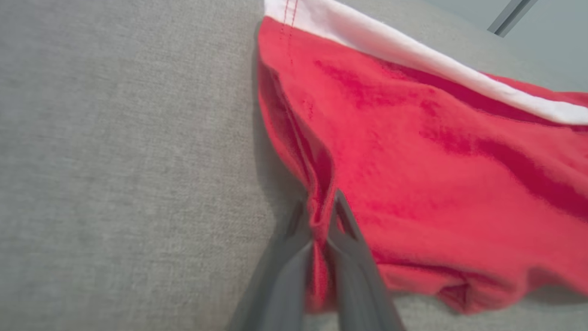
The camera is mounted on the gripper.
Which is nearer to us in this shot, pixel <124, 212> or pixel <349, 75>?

Pixel <124, 212>.

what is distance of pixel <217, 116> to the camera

About 134 mm.

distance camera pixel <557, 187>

About 147 mm.

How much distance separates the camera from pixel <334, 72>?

About 154 mm.

